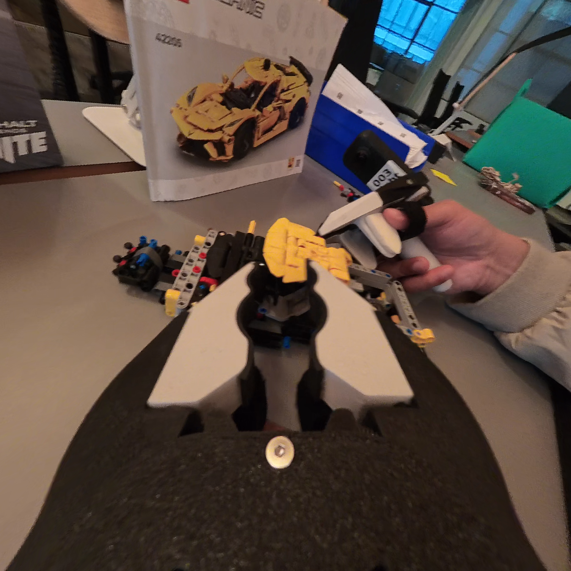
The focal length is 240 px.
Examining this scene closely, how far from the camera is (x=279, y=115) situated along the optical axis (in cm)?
31.7

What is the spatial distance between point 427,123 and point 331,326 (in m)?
3.310

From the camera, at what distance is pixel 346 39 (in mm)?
1092

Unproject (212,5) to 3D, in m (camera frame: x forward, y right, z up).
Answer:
(0.186, -0.056, 0.217)

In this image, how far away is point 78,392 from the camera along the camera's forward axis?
0.445 ft

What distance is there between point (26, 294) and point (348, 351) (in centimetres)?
20.9

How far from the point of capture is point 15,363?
0.135 metres

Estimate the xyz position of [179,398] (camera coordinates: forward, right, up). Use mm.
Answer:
(64, -28, -30)

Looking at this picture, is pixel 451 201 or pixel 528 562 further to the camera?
pixel 451 201

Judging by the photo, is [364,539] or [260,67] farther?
[260,67]

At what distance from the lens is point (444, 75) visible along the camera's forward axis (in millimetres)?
2405

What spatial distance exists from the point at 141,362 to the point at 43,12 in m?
1.962

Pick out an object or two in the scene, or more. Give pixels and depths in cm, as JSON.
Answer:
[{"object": "dark box", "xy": [21, 139], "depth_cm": 20.6}, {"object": "grey table", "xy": [77, 309], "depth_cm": 16.3}, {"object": "blue box", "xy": [333, 136], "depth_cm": 44.3}, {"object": "green board", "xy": [525, 148], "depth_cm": 96.7}, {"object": "partly built brick car chassis", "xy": [191, 271], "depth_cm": 17.3}, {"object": "yellow body panel assembly", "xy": [296, 253], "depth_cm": 16.5}]

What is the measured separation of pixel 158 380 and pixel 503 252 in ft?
1.018

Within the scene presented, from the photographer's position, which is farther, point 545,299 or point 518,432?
point 545,299

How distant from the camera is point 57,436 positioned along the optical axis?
0.399 feet

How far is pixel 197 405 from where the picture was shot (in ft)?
0.205

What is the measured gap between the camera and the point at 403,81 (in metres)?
4.987
